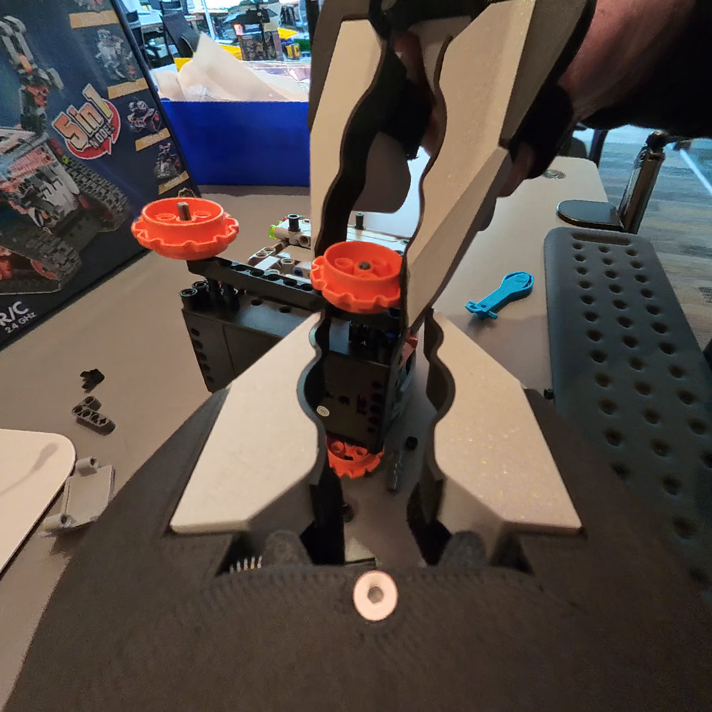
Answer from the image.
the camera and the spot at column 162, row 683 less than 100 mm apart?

Yes

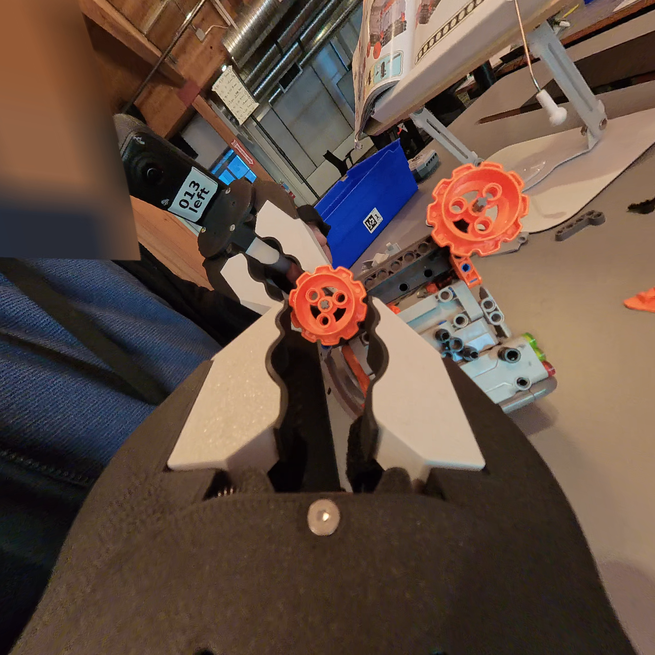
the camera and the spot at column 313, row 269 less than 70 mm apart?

No

